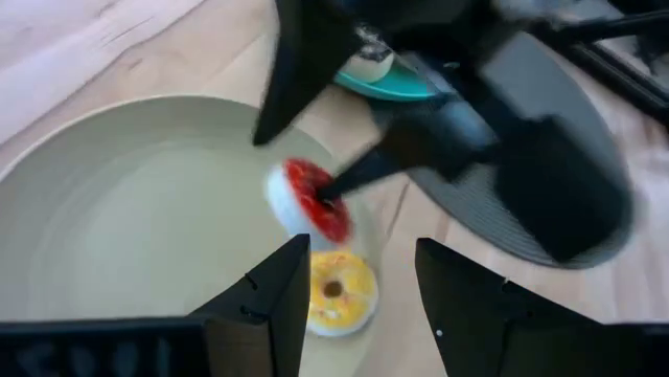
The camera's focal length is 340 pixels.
With the gripper held still, toward which side of the image should the beige plate @ <138, 224> be moved to come in line with it? right
Given the fingertips' 4.4 centimetres straight-line range, does the yellow donut @ <345, 289> lie in range? Write 1 for yes and 0 for no. 0
Which direction on screen, down or up, brings the yellow donut @ <345, 289> to the beige plate @ <138, 224>? up
